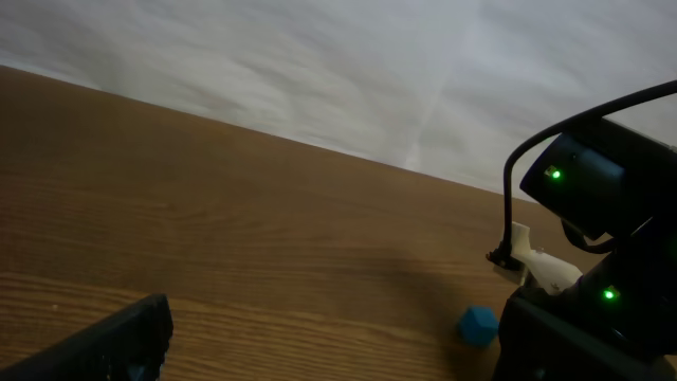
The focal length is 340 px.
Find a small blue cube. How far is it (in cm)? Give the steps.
Position in the image: (478, 324)
Opposite edges: (469, 344), (487, 308)
Apparent size = sqrt((487 - 469)**2 + (344 - 308)**2) = 40 px
Actual size ~ 4.1 cm
Distance from the camera = focal length * actual size / apparent size = 340 * 4.1 / 40 = 34.8 cm
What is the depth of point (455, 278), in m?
0.426
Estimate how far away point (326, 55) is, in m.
0.557
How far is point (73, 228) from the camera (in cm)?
31.1
